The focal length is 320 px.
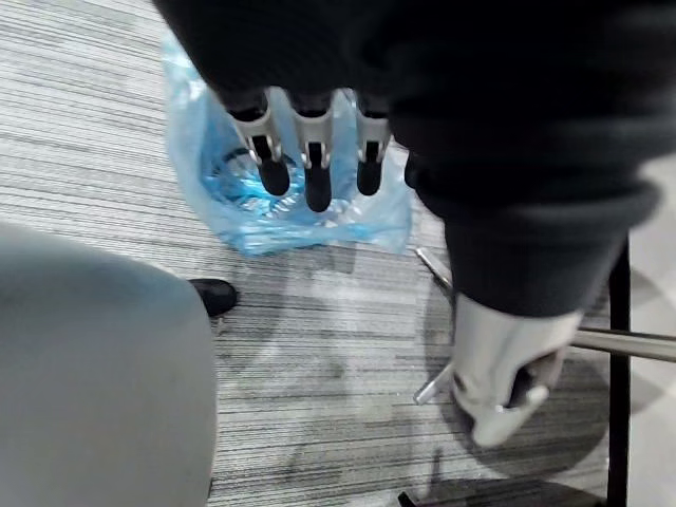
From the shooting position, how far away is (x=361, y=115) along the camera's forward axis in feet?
0.46

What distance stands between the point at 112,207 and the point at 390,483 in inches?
27.08

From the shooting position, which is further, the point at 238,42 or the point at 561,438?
the point at 561,438

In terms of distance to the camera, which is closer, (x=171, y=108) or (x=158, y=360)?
(x=158, y=360)

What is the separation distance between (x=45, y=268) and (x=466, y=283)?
148 millimetres

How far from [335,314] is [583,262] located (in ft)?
1.85

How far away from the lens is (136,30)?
1.766 ft

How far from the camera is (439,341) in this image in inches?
26.89

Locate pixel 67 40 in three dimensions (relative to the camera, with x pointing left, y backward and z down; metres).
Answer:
(0.446, -0.502, -0.352)

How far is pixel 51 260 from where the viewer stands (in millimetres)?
125

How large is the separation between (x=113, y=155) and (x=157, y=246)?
157 millimetres

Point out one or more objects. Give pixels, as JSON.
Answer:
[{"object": "bag", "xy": [286, 201]}]

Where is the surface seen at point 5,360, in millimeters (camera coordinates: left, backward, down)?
(103, -95, 30)

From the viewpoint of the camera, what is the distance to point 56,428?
105 millimetres

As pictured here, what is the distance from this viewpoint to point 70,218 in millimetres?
477

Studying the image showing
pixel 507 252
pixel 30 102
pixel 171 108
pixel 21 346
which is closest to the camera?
pixel 507 252

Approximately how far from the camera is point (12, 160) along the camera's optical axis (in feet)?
1.51

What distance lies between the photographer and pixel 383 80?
5.3 centimetres
